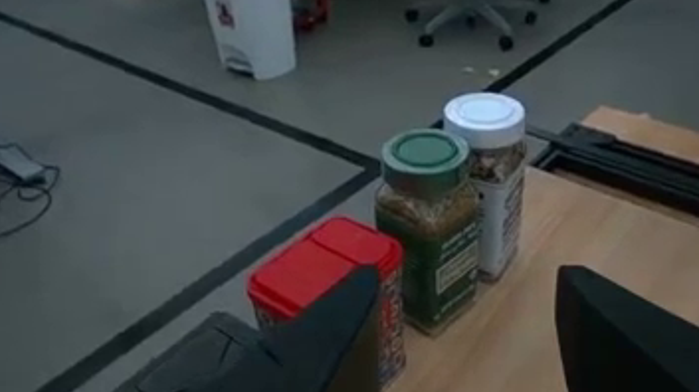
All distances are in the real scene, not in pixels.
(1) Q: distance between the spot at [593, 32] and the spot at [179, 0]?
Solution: 245 cm
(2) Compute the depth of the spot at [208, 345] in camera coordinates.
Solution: 26 cm
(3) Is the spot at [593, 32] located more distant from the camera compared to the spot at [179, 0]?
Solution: No
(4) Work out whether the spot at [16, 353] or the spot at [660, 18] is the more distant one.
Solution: The spot at [660, 18]
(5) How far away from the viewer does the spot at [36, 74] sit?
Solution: 322 cm
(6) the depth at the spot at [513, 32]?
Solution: 321 cm
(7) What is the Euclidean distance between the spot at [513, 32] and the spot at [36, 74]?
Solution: 235 cm
